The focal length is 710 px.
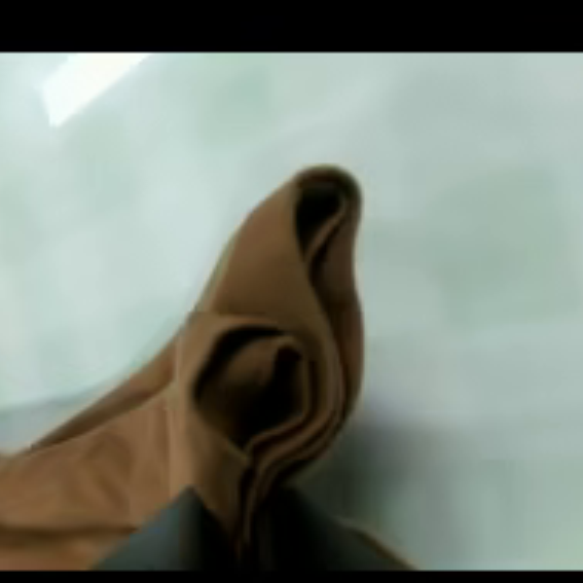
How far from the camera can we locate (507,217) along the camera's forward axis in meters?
0.20

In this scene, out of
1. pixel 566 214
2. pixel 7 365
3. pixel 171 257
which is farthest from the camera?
pixel 7 365

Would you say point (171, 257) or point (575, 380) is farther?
point (171, 257)

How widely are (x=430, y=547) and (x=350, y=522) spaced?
0.03 m

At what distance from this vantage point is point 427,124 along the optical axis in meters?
0.21

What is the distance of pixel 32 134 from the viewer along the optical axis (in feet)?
1.09

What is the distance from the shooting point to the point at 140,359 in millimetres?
302

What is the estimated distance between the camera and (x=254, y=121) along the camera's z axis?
246 millimetres

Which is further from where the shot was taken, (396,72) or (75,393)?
(75,393)

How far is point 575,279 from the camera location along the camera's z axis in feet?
0.62

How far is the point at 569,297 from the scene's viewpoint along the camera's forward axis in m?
0.19

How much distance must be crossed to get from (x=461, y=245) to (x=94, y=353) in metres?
0.18

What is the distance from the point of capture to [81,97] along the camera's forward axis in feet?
1.00

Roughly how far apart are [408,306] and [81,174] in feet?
0.56

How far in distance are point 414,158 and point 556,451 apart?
90 millimetres

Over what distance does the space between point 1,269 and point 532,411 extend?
0.28m

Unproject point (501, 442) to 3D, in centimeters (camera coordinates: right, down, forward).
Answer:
(6.0, 4.3, 20.4)

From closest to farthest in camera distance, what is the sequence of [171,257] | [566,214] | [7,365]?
[566,214] → [171,257] → [7,365]

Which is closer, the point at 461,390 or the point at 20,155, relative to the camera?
the point at 461,390

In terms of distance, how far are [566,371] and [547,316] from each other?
1.5 centimetres

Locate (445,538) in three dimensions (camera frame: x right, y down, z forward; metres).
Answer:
(0.048, 0.077, 0.220)

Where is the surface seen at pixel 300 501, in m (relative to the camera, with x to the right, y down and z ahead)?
(0.002, 0.050, 0.166)

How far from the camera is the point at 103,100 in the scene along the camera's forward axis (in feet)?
0.97
